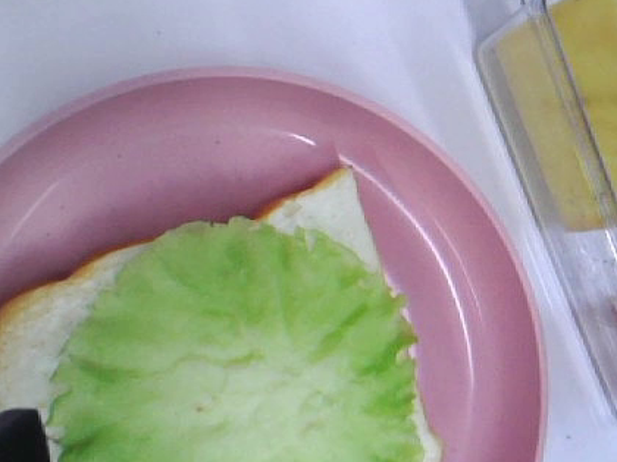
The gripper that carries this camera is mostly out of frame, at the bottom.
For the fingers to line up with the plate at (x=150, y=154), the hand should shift 2.3 inches left.
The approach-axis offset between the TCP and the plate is 5.0 inches.
